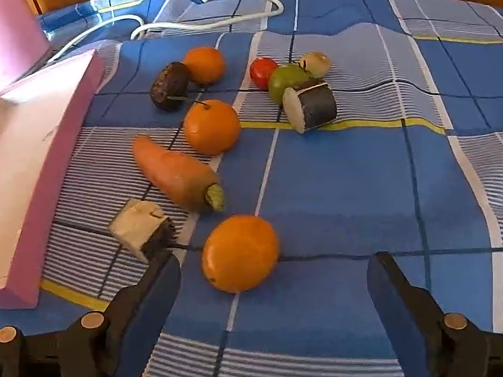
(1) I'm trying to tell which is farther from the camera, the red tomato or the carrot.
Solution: The red tomato.
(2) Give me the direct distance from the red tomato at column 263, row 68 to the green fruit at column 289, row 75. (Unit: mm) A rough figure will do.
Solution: 34 mm.
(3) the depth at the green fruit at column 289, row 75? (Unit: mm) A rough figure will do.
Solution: 236 mm.
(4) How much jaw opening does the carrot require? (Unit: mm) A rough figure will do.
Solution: 27 mm.
